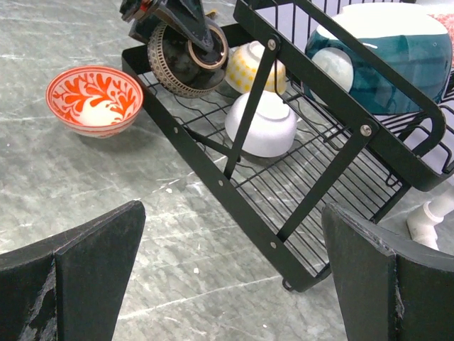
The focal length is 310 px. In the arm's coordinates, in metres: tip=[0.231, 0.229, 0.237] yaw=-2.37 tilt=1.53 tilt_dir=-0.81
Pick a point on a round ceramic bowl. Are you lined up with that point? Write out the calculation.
Round ceramic bowl: pixel (93, 96)
Going straight down, the gripper lands at: (185, 316)
Gap right in the image ≈ -0.167 m
Gap up in the image ≈ 0.273 m
Image right, in the arm's axes = (cos(yaw), sin(yaw)) = (cos(-2.37), sin(-2.37)) = (-0.717, -0.697)
Image up, in the arm's axes = (-sin(yaw), cos(yaw)) = (0.697, -0.717)
Move = gap right × image right + gap up × image up = -0.167 × (-0.717, -0.697) + 0.273 × (0.697, -0.717) = (0.310, -0.079) m
Target = tip + move = (0.231, 0.229) + (0.310, -0.079) = (0.541, 0.150) m
Length of the move = √(0.310² + (-0.079)²) = 0.320 m
Lined up (within 0.02 m)? 0.320 ≥ 0.02, so no
